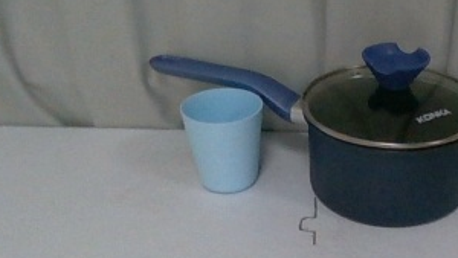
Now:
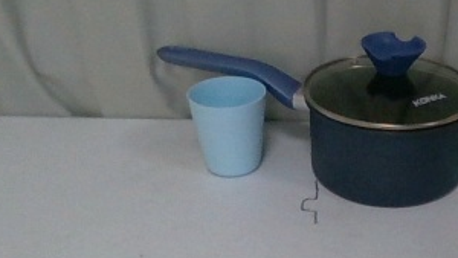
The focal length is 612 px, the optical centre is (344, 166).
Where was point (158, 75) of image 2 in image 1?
[150, 84]
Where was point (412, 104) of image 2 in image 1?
[416, 121]
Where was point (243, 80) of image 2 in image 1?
[239, 92]
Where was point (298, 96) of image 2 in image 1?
[296, 110]
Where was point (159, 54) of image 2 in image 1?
[151, 63]
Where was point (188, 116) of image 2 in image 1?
[182, 127]
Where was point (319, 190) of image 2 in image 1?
[318, 207]
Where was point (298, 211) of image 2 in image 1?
[296, 231]
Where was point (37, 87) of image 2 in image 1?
[25, 97]
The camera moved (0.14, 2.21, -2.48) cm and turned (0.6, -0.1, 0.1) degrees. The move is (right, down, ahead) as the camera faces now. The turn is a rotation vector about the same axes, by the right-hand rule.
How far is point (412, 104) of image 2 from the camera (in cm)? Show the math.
Same point in image 1: (416, 121)
Lens distortion: small
Corrected for the turn = (416, 121) rotated by (-0.6, 0.1, -0.1) degrees = (417, 127)
Disparity in y = 127 − 104 = 23 px
Pixels from centre = 127 − 166 = -39 px
Depth = (focal length × move down − pixels from centre × move ahead) ÷ disparity = (612 × 2.21 − (-39) × (-2.48)) ÷ 23 = (1352.52 − 96.72) ÷ 23 = 1255.8 ÷ 23 = 54.6 cm
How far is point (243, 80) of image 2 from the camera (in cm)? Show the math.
Same point in image 1: (239, 92)
Lens distortion: small
Corrected for the turn = (239, 92) rotated by (-0.6, 0.1, -0.1) degrees = (240, 99)
Disparity in y = 99 − 80 = 19 px
Pixels from centre = 99 − 166 = -67 px
Depth = (focal length × move down − pixels from centre × move ahead) ÷ disparity = (612 × 2.21 − (-67) × (-2.48)) ÷ 19 = (1352.52 − 166.16) ÷ 19 = 1186.36 ÷ 19 = 62.4 cm
